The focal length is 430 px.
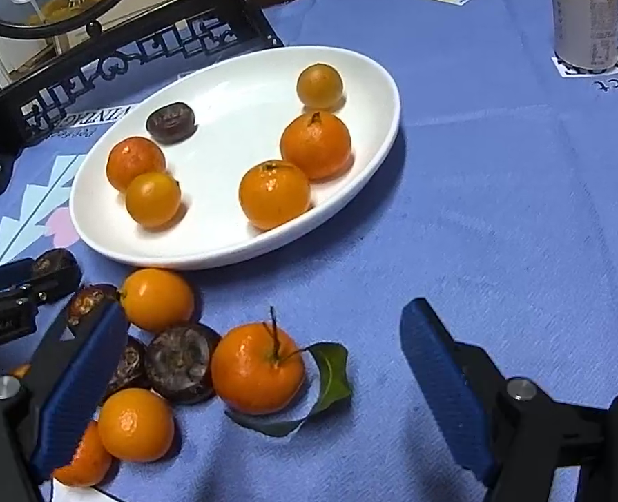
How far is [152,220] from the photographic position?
10.30 inches

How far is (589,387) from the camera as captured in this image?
0.491ft

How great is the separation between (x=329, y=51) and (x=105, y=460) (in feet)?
1.112

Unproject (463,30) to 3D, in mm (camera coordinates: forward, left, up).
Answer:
(372, -165, 218)

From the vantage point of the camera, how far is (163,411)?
17.5 centimetres

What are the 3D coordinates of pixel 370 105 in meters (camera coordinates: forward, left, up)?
(0.293, -0.046, 0.104)

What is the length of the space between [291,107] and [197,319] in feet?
0.649

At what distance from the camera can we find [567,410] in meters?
0.076

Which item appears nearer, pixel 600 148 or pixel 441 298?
pixel 441 298

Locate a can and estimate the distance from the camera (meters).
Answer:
(585, 12), 0.242 meters

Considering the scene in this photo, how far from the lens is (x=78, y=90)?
437 mm

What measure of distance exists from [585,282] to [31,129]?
59.0 centimetres

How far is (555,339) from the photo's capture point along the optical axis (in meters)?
0.170

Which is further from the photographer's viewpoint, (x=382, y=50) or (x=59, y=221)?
(x=382, y=50)

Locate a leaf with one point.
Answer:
(333,372)

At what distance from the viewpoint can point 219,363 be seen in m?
0.177

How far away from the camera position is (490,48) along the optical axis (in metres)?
0.338

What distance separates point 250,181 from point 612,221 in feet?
0.689

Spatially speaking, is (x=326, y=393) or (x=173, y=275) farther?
(x=173, y=275)
